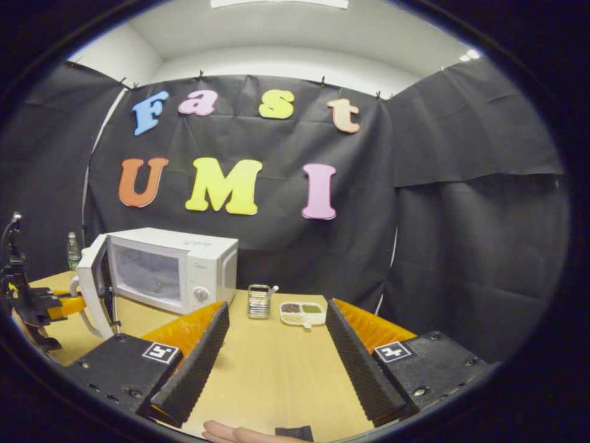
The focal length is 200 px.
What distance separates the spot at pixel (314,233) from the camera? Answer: approximately 944mm
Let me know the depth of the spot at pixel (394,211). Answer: approximately 940mm
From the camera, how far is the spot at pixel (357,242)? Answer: approximately 960mm
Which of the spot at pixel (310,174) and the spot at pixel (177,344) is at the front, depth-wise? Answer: the spot at pixel (177,344)
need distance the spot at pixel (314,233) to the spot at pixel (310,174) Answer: approximately 329mm
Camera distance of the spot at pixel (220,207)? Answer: approximately 901mm
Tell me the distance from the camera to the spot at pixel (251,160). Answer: approximately 932mm
